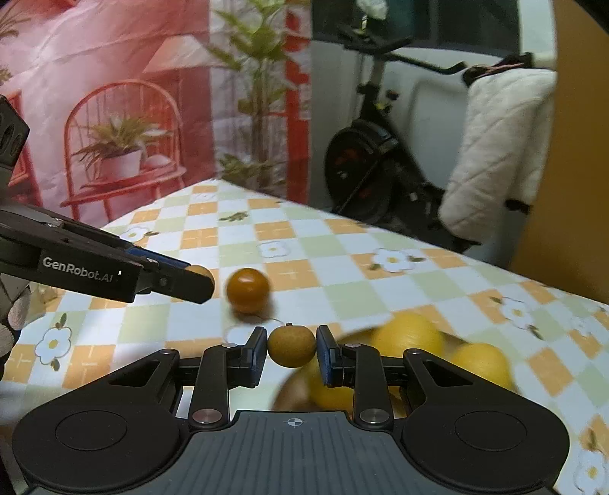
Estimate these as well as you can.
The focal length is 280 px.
Estimate the camera's range to pixel column 418, row 107. Use metres. 1.095 meters.
So how far away from us is pixel column 462, row 93 in this picture (metres)? 0.863 meters.
Report the depth value at pixel column 439, row 235. Use metres. 0.918 meters.
Work out how far pixel column 477, row 304 is from the camera's viewpoint. Use metres. 0.276 meters.
Is pixel column 58, row 296 or is pixel column 374, row 186 the farther one from the camera? Pixel column 374, row 186.
camera to pixel column 427, row 365 distance pls
Use metres. 0.080 meters.
